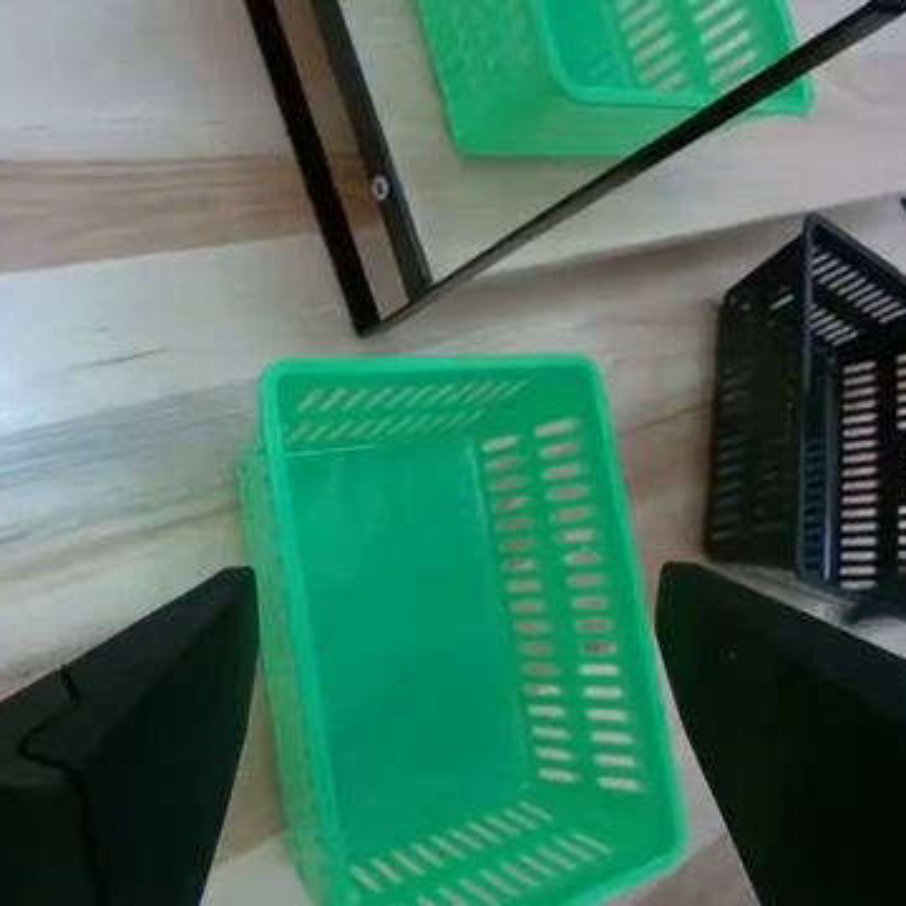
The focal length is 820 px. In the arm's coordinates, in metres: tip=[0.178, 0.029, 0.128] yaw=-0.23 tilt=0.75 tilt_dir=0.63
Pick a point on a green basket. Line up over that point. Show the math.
Green basket: at (479, 776)
Where the gripper would land: (156, 611)
Error right in the picture ≈ 0.112 m
Error up in the picture ≈ -0.054 m
Picture right, in the arm's axes = (cos(yaw), sin(yaw)) = (cos(-0.23), sin(-0.23)) = (0.974, -0.228)
Picture up, in the arm's axes = (-sin(yaw), cos(yaw)) = (0.228, 0.974)
Move = error right * picture right + error up * picture up = 0.112 * (0.974, -0.228) + (-0.054) * (0.228, 0.974) = (0.097, -0.078) m
Goal = tip + move = (0.178, 0.029) + (0.097, -0.078) = (0.275, -0.049) m
Distance to move = sqrt(0.097^2 + (-0.078)^2) = 0.124 m
Lined up to begin with (within 0.02 m)? 0.124 >= 0.02, so no
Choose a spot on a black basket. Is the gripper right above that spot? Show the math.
Black basket: at (864, 391)
Where the gripper would land: (156, 611)
Error right in the picture ≈ 0.320 m
Error up in the picture ≈ 0.105 m
Picture right, in the arm's axes = (cos(yaw), sin(yaw)) = (cos(-0.23), sin(-0.23)) = (0.974, -0.228)
Picture up, in the arm's axes = (-sin(yaw), cos(yaw)) = (0.228, 0.974)
Move = error right * picture right + error up * picture up = 0.320 * (0.974, -0.228) + 0.105 * (0.228, 0.974) = (0.336, 0.029) m
Goal = tip + move = (0.178, 0.029) + (0.336, 0.029) = (0.514, 0.058) m
Distance to move = sqrt(0.336^2 + 0.029^2) = 0.337 m
Lined up (within 0.02 m)? 0.337 >= 0.02, so no
